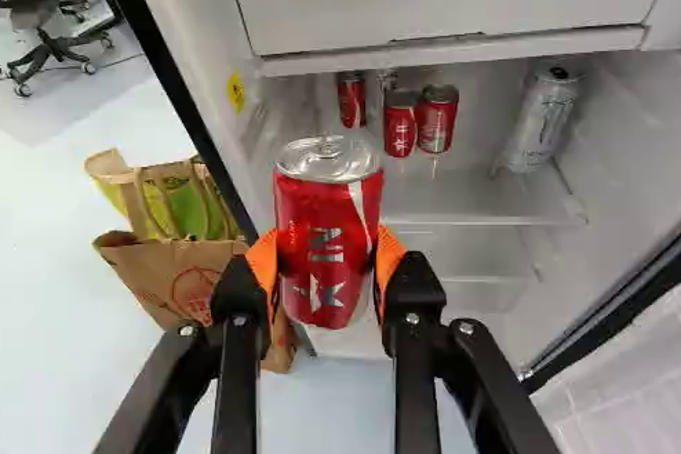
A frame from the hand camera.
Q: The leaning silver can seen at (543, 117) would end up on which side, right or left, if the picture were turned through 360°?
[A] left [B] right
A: B
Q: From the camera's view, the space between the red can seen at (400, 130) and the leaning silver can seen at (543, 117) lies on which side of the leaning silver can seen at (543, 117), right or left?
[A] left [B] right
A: A
